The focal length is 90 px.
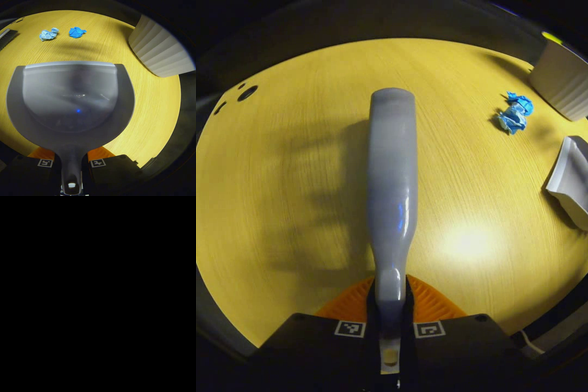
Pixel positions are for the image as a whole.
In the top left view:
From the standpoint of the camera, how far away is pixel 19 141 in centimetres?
11.8

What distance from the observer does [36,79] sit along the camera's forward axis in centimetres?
12.7

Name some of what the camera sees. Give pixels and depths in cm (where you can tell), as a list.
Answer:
- desk [156,114]
- deeper blue scrap [77,32]
- dustpan [69,100]: 14.7 cm
- paler scrap [48,34]

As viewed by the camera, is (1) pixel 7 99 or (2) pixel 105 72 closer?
(1) pixel 7 99

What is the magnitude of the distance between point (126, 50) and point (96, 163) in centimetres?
28.9

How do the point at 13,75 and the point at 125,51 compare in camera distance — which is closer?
the point at 13,75

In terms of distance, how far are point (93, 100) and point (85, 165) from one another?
0.119 meters

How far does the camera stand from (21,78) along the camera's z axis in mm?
110

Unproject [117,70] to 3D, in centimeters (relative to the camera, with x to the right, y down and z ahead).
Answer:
(4.5, -6.3, 17.4)

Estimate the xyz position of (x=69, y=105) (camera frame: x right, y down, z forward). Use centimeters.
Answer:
(-4.9, 1.6, 14.5)

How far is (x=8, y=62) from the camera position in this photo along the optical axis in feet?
0.409

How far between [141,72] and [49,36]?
10.48 inches

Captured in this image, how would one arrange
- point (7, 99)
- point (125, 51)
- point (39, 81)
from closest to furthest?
point (7, 99), point (39, 81), point (125, 51)

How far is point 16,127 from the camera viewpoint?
7.1 cm

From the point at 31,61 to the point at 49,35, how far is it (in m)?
0.095

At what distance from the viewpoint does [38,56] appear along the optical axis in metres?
0.153

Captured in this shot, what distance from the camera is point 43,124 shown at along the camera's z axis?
0.400 feet

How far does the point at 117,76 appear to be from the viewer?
17.5 centimetres
